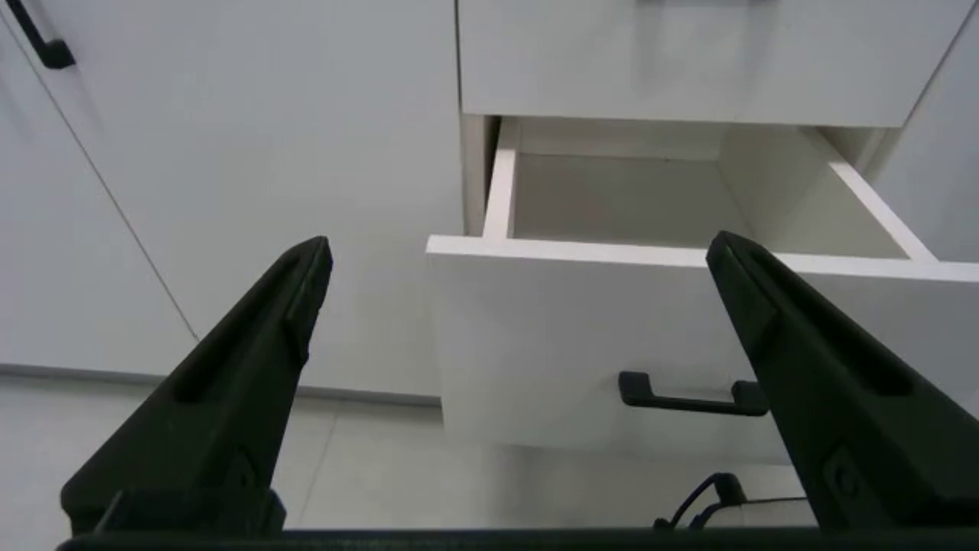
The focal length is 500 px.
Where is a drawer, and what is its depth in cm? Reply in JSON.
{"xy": [797, 61], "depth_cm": 39.6}
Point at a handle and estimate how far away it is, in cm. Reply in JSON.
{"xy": [750, 406], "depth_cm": 35.4}
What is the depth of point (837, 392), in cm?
8.5
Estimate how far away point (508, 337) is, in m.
0.350
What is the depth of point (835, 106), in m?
0.415
